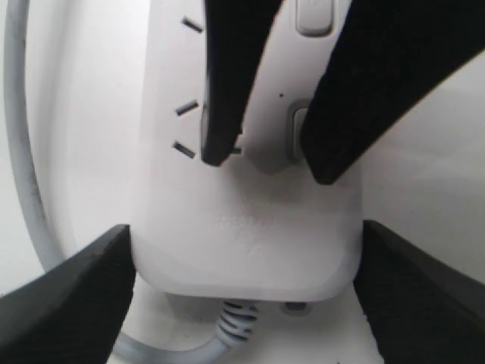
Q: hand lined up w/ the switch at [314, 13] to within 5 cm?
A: no
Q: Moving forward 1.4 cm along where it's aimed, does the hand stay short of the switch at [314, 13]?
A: yes
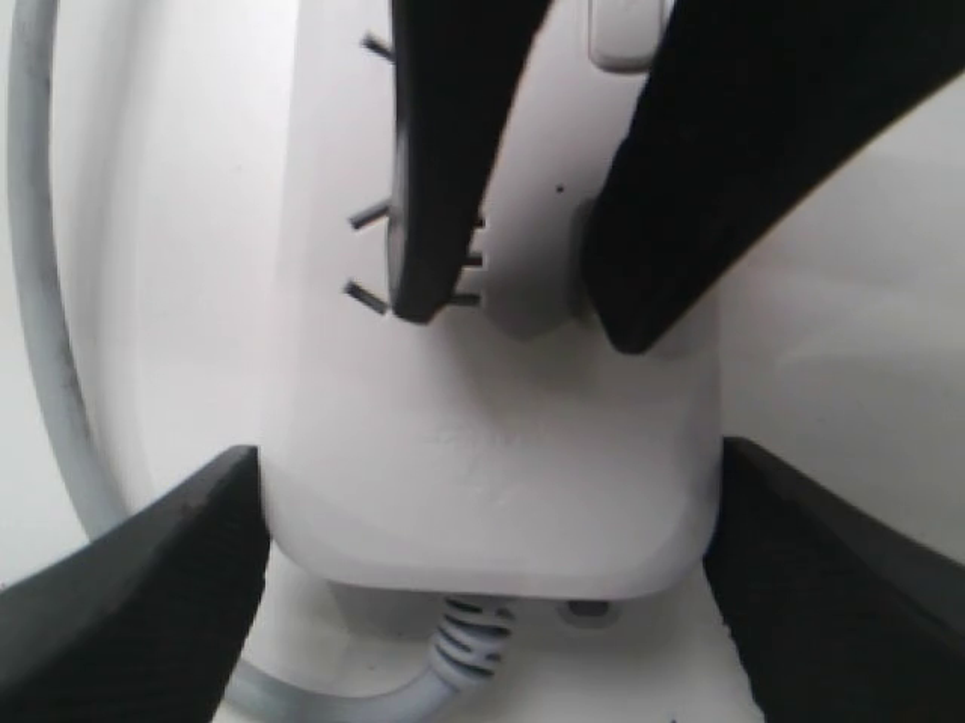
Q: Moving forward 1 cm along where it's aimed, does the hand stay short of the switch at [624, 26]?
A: yes
